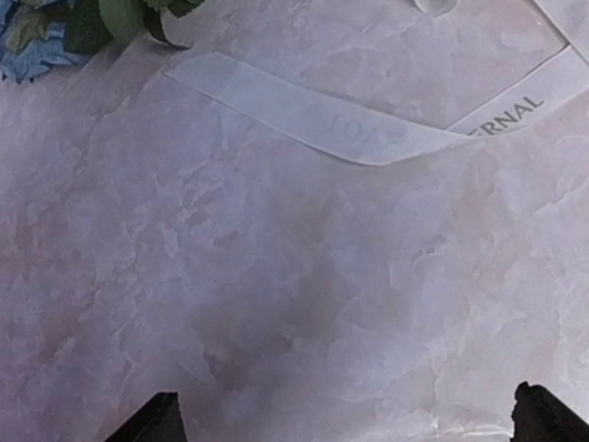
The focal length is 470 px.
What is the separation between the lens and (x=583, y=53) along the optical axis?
0.668 ft

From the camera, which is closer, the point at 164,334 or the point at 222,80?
the point at 164,334

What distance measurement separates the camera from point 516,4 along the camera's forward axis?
22.2 cm

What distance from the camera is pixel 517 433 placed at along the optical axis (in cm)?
8.9

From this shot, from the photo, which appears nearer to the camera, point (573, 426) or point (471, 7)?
point (573, 426)

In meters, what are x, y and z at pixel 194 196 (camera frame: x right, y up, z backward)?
(-0.048, 0.011, -0.221)

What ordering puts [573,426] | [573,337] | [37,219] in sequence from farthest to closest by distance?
[37,219] → [573,337] → [573,426]

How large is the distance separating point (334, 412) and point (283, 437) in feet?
0.080

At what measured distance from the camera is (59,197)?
9.23 inches

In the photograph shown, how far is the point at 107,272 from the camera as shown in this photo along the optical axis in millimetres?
218

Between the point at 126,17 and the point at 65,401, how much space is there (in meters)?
0.192

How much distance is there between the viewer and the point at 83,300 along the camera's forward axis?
21.7cm

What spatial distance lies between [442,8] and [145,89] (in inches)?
6.58

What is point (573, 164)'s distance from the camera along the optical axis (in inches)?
7.65

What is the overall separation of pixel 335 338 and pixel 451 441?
6.6 centimetres

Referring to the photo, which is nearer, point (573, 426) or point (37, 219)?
point (573, 426)

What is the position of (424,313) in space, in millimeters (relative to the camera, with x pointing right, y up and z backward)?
(54, -39, -189)

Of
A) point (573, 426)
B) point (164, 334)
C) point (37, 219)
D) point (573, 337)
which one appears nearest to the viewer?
point (573, 426)

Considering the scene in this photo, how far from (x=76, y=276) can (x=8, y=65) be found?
127 mm

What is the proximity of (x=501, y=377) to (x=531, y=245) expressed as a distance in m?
0.059

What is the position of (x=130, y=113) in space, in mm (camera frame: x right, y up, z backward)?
(-90, 56, -241)

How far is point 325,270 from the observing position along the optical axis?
7.93 inches

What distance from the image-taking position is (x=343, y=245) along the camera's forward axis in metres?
0.203
